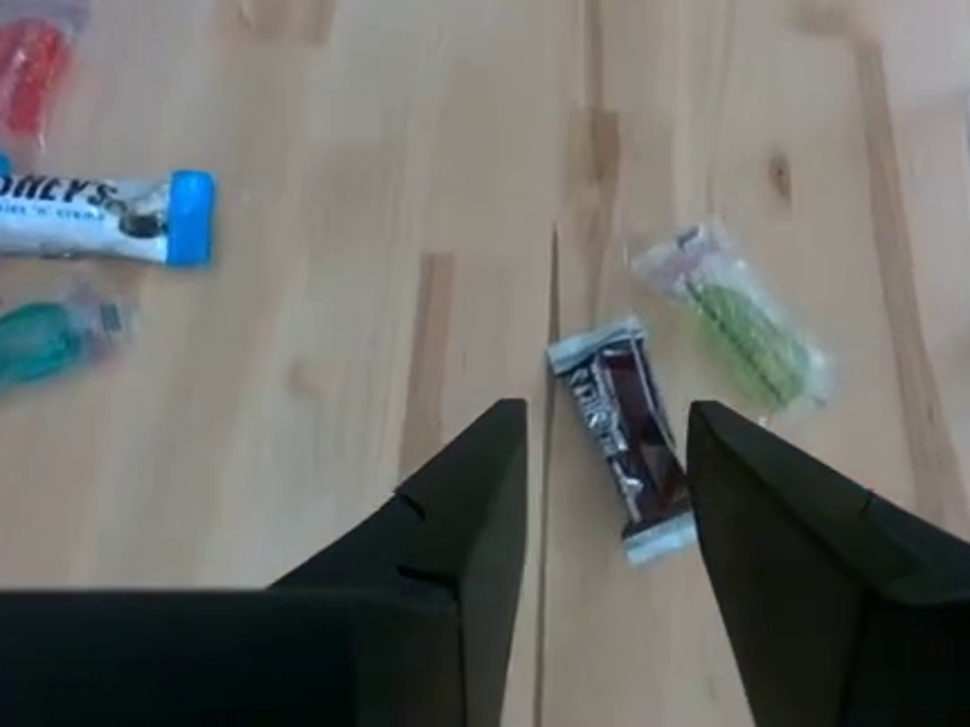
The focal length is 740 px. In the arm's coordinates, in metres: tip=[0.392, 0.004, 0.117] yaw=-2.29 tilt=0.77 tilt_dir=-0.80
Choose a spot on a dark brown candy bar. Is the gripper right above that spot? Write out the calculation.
Dark brown candy bar: at (597, 358)
Going straight down, the gripper lands at: (563, 540)
Gap right in the image ~ 0.011 m
Gap up in the image ~ 0.053 m
Image right, in the arm's axes = (cos(yaw), sin(yaw)) = (cos(-2.29), sin(-2.29)) = (-0.659, -0.752)
Image up, in the arm's axes = (-sin(yaw), cos(yaw)) = (0.752, -0.659)
Move = gap right * image right + gap up * image up = 0.011 * (-0.659, -0.752) + 0.053 * (0.752, -0.659) = (0.033, -0.043) m
Goal = tip + move = (0.392, 0.004) + (0.033, -0.043) = (0.425, -0.039) m
Distance to move = sqrt(0.033**2 + (-0.043)**2) = 0.054 m
Lined up (within 0.02 m)? 0.054 >= 0.02, so no
